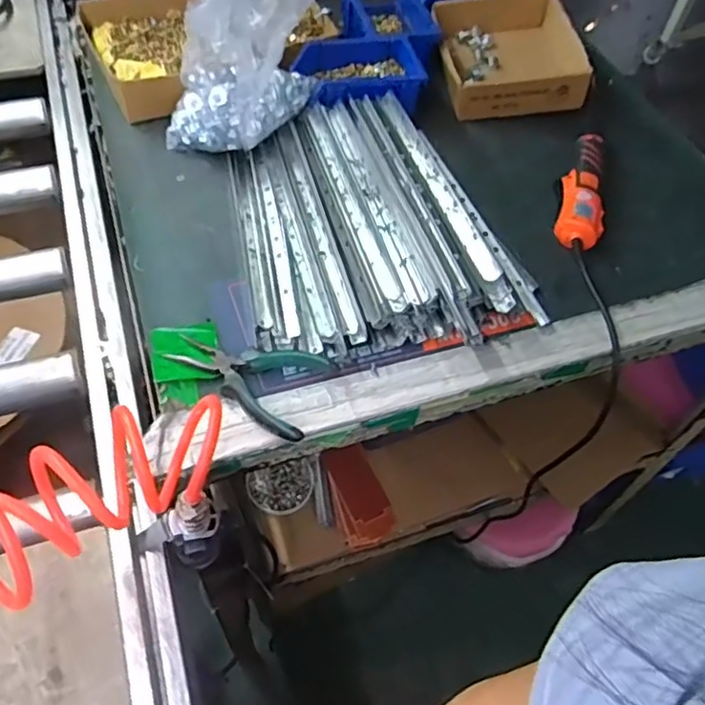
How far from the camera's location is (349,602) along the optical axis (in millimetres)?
1154

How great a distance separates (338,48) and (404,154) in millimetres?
227

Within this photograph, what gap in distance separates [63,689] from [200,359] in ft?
0.906

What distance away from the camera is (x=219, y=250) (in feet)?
2.221

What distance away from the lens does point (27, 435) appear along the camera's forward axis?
2.515 ft

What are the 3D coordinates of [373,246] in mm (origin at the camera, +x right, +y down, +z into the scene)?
(22, -107, 639)

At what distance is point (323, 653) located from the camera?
1108mm

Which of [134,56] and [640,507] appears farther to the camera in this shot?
[640,507]

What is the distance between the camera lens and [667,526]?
4.518ft

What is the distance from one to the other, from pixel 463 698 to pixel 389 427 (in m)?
0.246

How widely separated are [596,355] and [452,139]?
1.228 feet

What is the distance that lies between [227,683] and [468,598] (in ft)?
1.621

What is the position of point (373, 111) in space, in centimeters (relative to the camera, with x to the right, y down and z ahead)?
(2.4, -28.7, 74.8)

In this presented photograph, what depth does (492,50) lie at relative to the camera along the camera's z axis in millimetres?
942

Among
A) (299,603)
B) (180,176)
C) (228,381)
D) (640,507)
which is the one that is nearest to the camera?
(228,381)

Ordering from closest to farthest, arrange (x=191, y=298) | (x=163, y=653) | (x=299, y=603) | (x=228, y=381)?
(x=163, y=653), (x=228, y=381), (x=191, y=298), (x=299, y=603)

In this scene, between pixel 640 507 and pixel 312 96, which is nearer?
pixel 312 96

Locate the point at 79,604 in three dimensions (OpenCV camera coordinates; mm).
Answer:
(-209, 193, 481)

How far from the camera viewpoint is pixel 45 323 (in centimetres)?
87.2

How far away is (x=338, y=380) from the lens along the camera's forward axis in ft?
1.930

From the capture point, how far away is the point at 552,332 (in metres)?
0.649

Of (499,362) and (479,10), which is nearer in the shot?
(499,362)

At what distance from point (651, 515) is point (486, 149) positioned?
96.7cm
